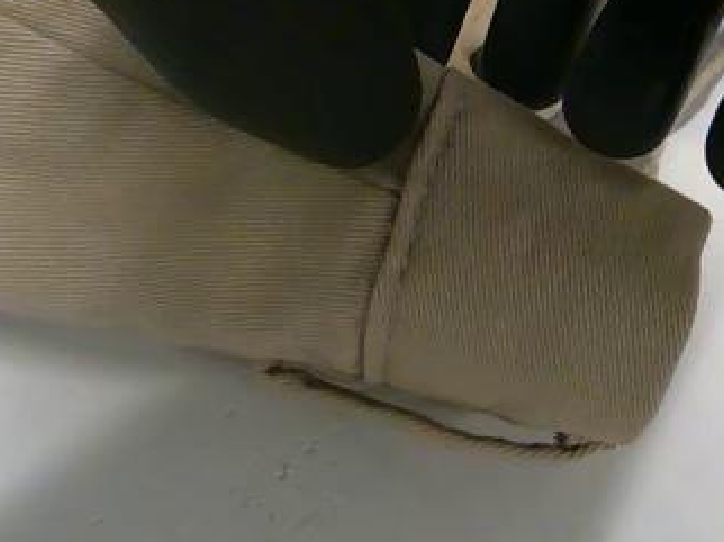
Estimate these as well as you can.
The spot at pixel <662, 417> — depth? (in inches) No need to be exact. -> 7 in
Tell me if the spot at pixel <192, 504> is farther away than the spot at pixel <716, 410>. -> no
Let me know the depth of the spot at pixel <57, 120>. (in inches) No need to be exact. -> 5 in
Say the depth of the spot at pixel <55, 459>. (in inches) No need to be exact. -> 5 in
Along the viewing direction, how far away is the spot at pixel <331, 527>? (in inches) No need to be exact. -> 5 in
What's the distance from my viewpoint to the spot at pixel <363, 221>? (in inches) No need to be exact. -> 5 in
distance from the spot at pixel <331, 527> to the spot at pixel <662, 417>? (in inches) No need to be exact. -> 3 in
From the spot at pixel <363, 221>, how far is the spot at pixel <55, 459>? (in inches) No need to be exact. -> 2 in
